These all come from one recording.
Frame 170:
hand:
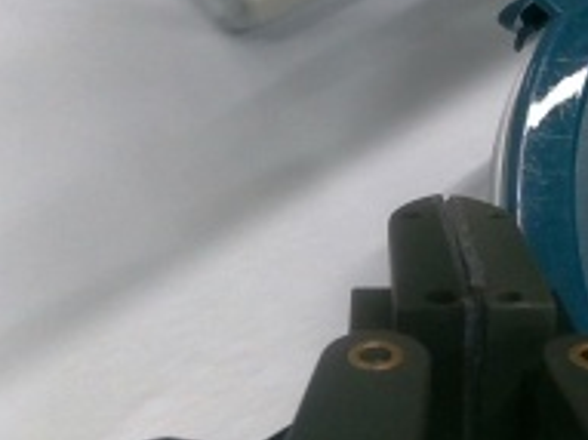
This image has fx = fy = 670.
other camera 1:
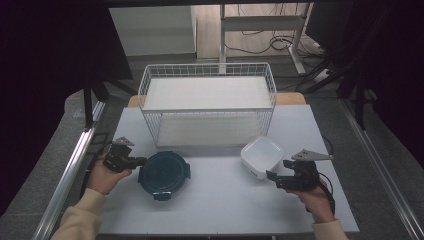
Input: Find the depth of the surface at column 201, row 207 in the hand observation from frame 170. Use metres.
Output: approximately 0.17 m
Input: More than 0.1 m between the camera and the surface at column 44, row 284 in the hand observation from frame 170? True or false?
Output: true
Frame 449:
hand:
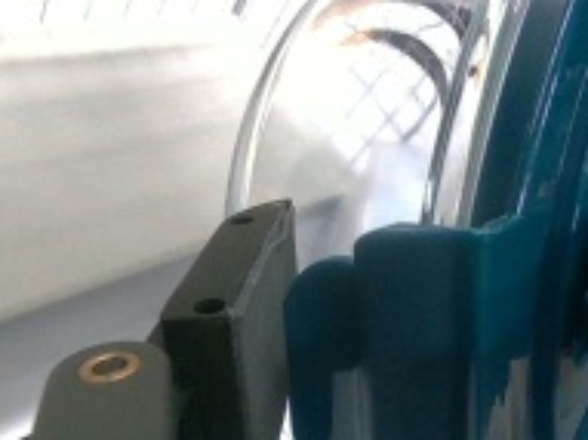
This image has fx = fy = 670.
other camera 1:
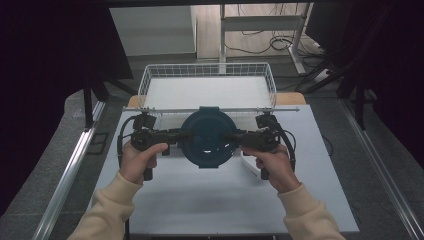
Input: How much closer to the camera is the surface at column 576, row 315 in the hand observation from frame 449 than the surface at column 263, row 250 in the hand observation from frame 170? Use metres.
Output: 0.06 m
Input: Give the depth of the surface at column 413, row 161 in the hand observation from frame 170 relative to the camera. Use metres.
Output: approximately 0.17 m
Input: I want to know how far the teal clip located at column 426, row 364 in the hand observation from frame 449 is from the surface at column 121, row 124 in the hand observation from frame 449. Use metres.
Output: approximately 0.32 m
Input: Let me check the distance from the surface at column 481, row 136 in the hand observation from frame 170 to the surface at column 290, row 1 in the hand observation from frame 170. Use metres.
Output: approximately 0.06 m
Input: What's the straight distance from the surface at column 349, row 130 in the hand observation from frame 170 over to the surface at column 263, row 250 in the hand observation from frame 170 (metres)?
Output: approximately 0.04 m
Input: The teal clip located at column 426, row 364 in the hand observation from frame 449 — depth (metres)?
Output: approximately 0.09 m
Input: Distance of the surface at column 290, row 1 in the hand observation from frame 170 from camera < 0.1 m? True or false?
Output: false
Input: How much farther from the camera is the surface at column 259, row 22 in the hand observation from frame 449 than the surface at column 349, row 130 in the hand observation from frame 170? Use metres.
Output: 0.32 m
